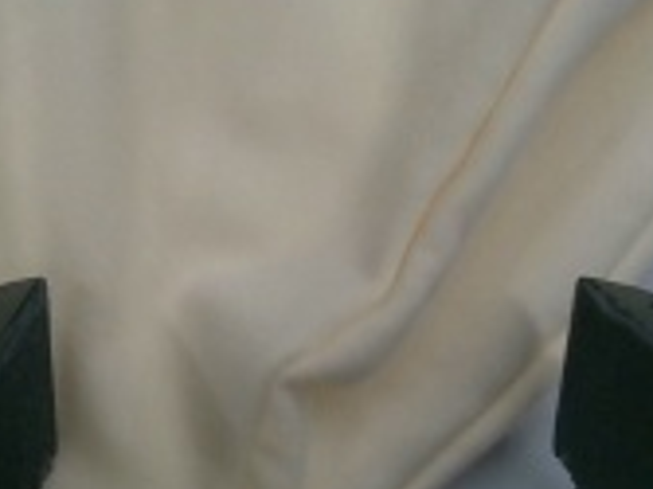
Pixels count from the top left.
Depth estimate for the cloth @ [185, 174], please. Reply in plain English. If something is missing from the image, reply 'absent'. Estimated at 4.6 inches.
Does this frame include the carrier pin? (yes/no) No.
